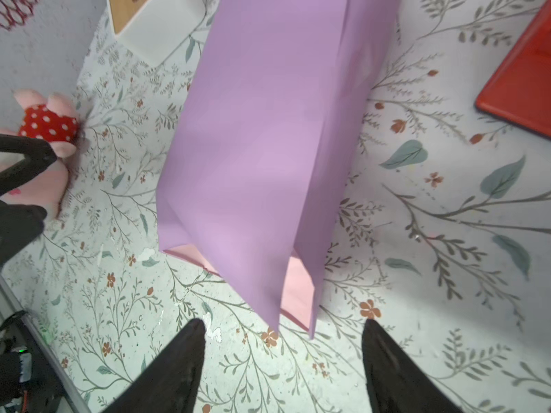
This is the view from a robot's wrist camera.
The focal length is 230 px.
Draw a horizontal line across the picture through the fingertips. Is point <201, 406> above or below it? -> Below.
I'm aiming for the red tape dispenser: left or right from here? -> Right.
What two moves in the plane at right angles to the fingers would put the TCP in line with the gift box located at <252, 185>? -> Left: 0.8 inches; up: 1.3 inches.
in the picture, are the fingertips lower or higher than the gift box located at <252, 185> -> Lower.
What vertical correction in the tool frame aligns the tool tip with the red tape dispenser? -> Up: 3.3 inches.
